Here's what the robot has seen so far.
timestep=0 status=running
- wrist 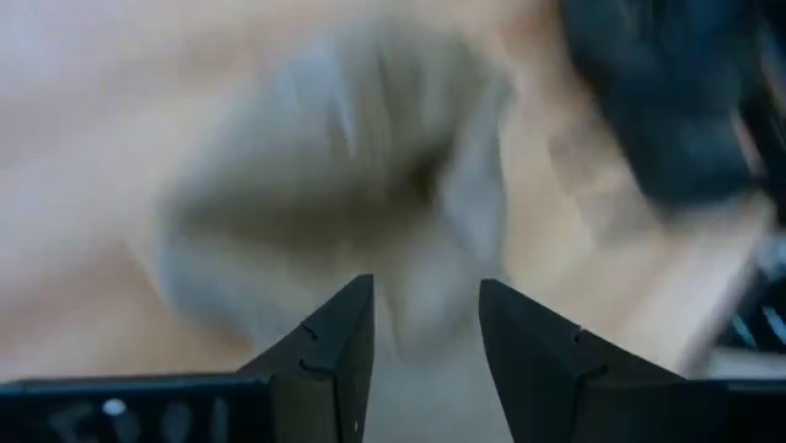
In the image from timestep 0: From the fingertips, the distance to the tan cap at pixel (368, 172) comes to 6.3 inches.
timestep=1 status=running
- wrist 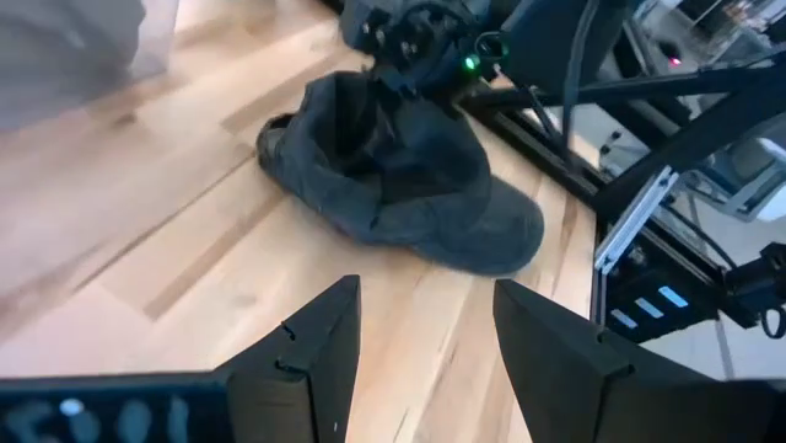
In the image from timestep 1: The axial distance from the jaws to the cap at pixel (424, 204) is 7.6 inches.
